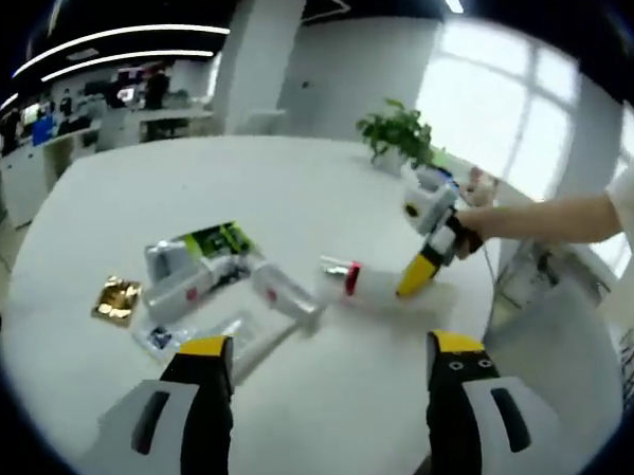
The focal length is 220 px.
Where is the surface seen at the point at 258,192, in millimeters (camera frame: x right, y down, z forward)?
(-133, -102, 495)

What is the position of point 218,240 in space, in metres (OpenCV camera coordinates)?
(-0.146, 0.005, 0.314)

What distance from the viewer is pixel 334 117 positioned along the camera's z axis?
2797 mm

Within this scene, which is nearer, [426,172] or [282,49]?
[426,172]

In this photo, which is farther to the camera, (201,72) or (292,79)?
(201,72)

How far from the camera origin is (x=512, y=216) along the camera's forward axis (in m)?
0.238

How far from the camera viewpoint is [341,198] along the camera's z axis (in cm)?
56.9

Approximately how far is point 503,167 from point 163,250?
256.0 cm

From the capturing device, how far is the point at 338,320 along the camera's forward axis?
0.251 meters

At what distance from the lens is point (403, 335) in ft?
0.801

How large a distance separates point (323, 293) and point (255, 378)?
0.140 metres

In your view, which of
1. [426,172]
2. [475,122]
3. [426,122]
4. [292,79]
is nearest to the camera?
[426,172]

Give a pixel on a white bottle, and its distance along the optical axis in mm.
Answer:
[378, 285], 318 mm

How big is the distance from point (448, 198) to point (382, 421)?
0.288 m

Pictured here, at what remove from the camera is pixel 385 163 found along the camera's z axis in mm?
969

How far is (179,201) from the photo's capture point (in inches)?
15.33

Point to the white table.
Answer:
(302, 180)

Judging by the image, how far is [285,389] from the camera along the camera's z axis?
0.552 ft

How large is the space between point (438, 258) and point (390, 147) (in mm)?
830
